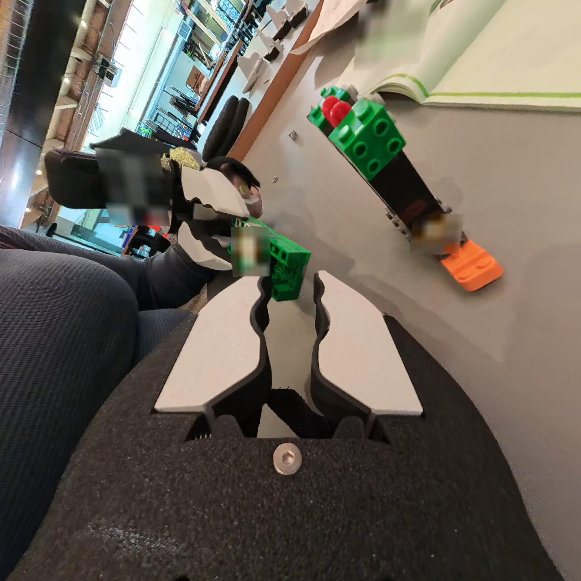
Q1. Checking: how far is the spot at (369, 280) from my camera right now?
A1. Approximately 6.4 inches

Q2. Is the distance from the camera to the spot at (176, 129) smaller than the distance from the camera to the spot at (505, 431)?
A2. No

Q3. Please report the distance between the lens and the spot at (524, 416).
A3. Approximately 3.4 inches

Q4. What distance separates the spot at (211, 24) from the camera?
A4. Approximately 185.7 inches

